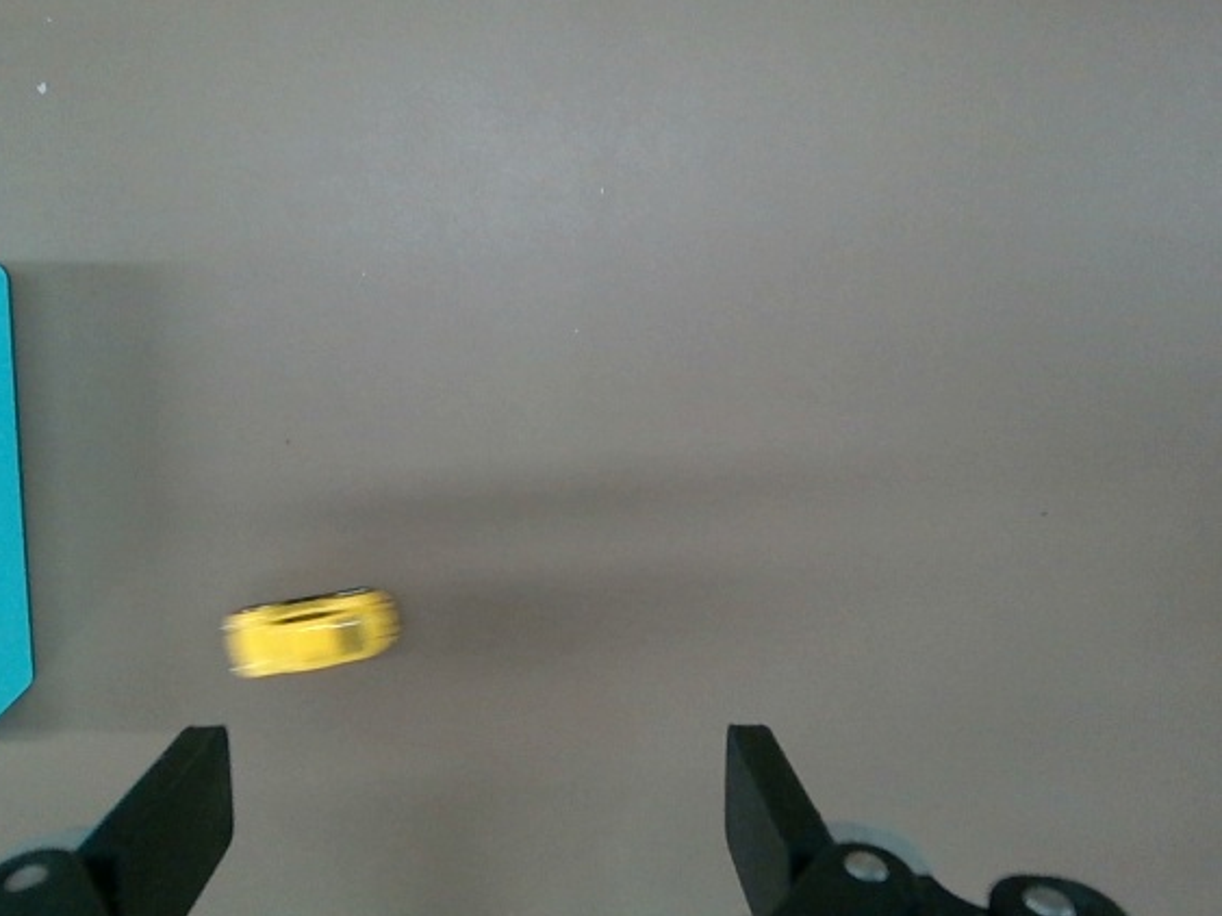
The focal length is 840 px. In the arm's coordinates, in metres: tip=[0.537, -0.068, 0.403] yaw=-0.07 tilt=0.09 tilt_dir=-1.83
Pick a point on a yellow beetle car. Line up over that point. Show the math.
Yellow beetle car: pixel (341, 628)
Spot straight below the gripper: (529, 406)
Error right in the image ≈ -0.129 m
Error up in the image ≈ -0.143 m
Image right, in the arm's axes = (cos(yaw), sin(yaw)) = (cos(-0.07), sin(-0.07)) = (0.998, -0.070)
Image up, in the arm's axes = (-sin(yaw), cos(yaw)) = (0.070, 0.998)
Move = error right · image right + error up · image up = -0.129 · (0.998, -0.070) + (-0.143) · (0.070, 0.998) = (-0.139, -0.134) m
New position = tip + move = (0.537, -0.068) + (-0.139, -0.134) = (0.398, -0.202) m
Length of the move = √((-0.139)² + (-0.134)²) = 0.193 m
Lined up before moving (within 0.02 m)? 0.193 ≥ 0.02, so no
